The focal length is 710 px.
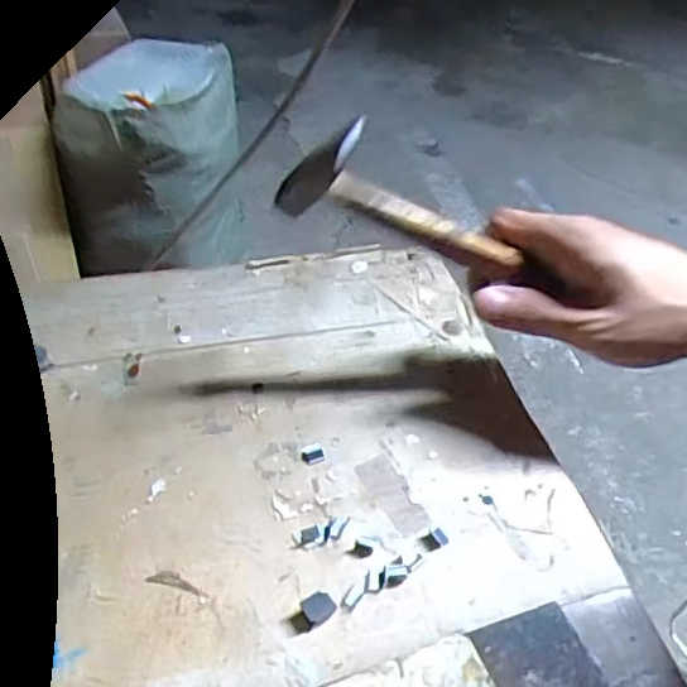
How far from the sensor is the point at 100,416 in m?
0.394

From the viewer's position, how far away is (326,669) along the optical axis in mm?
296

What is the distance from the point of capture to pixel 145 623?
305mm

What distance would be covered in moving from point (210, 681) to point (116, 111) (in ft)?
3.089

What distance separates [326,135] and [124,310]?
235.0cm

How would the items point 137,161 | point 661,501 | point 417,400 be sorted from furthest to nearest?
point 661,501
point 137,161
point 417,400

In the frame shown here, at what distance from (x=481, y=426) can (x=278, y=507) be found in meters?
0.123

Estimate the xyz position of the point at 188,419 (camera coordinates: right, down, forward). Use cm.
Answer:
(-8.7, 4.3, 39.6)

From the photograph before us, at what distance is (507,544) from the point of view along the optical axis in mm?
340

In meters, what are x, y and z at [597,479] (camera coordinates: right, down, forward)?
(0.486, 0.260, 1.352)

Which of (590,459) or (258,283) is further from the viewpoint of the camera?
(590,459)

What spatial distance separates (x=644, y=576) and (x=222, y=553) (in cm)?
108.3

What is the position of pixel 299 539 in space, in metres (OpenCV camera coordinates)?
(-0.021, 0.095, 0.340)

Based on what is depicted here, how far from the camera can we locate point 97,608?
309 mm

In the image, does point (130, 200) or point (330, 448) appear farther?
point (130, 200)

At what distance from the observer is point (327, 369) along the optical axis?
430 mm

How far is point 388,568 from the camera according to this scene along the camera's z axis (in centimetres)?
33.0

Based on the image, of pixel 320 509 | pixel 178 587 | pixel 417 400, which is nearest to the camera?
pixel 178 587

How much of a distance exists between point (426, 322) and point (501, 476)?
0.422ft

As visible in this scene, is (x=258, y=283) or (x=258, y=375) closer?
(x=258, y=375)

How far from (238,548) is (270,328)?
0.521ft

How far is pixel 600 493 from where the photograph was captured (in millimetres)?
1323

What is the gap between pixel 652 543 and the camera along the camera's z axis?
1.249m
